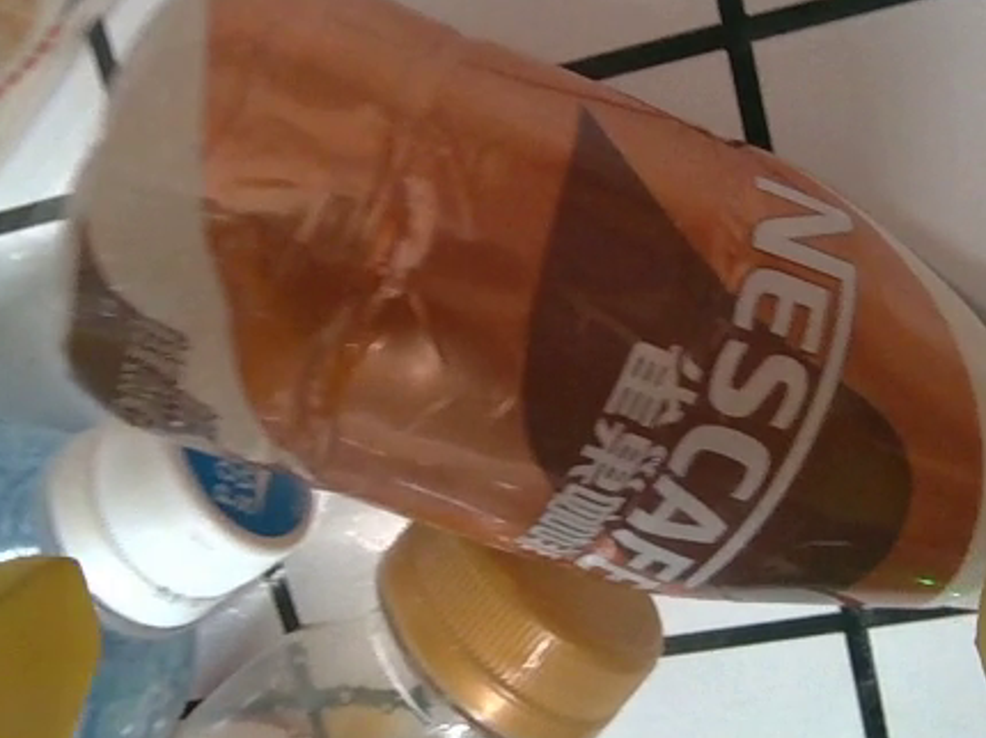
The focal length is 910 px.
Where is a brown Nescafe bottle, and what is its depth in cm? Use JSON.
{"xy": [583, 370], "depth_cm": 8.6}
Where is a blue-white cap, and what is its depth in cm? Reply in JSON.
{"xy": [182, 507], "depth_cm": 11.4}
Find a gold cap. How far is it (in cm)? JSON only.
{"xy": [519, 633], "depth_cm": 11.4}
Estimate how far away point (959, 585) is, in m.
0.105
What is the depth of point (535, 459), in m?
0.090
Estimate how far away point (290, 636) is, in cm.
16.2
